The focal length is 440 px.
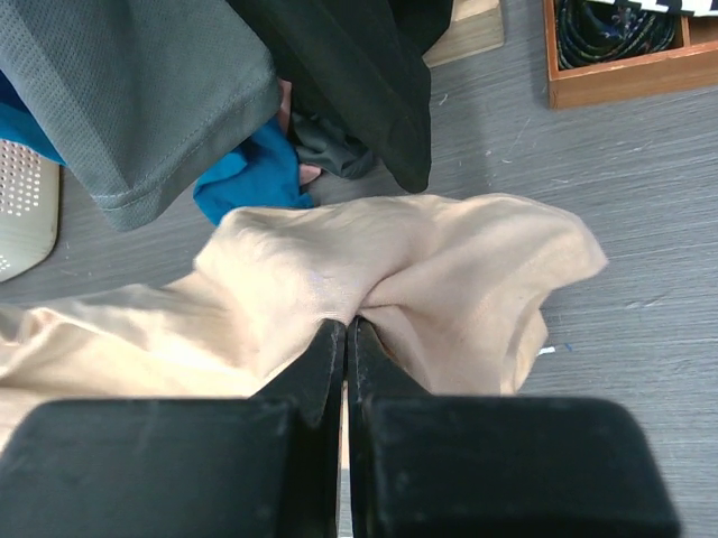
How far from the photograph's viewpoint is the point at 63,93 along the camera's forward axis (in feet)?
0.480

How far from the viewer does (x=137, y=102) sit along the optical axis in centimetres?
16.0

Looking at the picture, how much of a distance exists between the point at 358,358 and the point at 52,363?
0.884ft

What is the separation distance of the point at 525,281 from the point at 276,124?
29.7 cm

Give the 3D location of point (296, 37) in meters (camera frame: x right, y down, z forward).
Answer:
(-0.021, -0.088, 0.162)

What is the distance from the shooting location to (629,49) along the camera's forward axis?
12.13 inches

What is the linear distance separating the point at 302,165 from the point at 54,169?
418 millimetres

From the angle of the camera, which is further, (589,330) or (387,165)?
(589,330)

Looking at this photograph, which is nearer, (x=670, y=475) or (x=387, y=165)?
(x=387, y=165)

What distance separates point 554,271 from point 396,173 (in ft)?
0.293

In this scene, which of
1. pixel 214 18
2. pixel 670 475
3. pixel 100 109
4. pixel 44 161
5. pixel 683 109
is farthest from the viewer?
pixel 44 161

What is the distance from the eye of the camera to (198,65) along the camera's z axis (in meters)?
0.184

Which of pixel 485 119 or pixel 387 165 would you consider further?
pixel 485 119

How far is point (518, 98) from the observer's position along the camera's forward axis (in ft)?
1.286

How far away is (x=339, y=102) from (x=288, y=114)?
0.811 feet

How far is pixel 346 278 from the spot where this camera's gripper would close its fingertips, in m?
0.019

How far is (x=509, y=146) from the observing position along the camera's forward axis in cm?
38.8

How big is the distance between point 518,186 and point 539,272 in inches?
9.04

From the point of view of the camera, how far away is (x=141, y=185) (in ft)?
0.564

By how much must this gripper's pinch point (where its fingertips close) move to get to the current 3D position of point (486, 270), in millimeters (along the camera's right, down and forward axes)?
(55, -19, 25)

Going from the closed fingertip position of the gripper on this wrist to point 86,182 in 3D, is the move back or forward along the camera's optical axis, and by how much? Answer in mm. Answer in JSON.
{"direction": "forward", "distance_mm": 21}

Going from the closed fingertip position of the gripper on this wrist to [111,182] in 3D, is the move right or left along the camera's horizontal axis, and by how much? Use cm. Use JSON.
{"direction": "left", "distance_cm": 9.2}

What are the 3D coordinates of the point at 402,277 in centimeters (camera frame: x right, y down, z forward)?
(1.8, 0.1, 16.4)

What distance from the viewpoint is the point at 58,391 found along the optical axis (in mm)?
282

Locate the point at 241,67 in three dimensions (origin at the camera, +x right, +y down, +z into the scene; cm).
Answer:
(-5.2, -9.6, 20.3)

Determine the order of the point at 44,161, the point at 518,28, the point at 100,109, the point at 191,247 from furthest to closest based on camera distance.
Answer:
the point at 44,161
the point at 191,247
the point at 518,28
the point at 100,109

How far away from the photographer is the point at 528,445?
0.105ft
